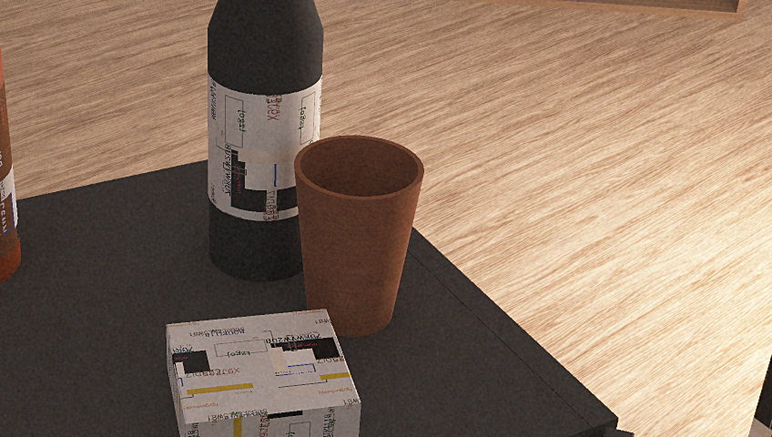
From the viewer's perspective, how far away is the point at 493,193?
5.885 feet

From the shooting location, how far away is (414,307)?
70.0 cm

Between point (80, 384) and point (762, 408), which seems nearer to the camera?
point (80, 384)

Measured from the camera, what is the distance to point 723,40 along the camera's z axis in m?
2.319

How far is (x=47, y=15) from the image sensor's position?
2206mm

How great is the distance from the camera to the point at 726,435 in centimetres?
138.5

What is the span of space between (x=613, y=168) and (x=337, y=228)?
1.301m

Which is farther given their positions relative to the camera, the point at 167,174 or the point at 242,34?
the point at 167,174

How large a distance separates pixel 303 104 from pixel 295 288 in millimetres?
108

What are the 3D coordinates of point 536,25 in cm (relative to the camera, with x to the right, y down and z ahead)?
(27.3, -34.8, 231.7)

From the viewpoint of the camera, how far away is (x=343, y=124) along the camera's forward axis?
6.365 feet

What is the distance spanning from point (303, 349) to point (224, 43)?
159 millimetres

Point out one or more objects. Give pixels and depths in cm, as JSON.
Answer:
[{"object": "cup", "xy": [354, 228], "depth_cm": 62.8}]

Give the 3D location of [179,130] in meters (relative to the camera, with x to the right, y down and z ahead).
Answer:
(-0.304, -0.129, 1.887)

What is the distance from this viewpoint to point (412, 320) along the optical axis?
690mm

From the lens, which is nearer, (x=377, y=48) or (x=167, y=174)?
(x=167, y=174)

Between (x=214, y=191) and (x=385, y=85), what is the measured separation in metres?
1.388

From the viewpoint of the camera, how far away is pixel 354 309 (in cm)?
66.1
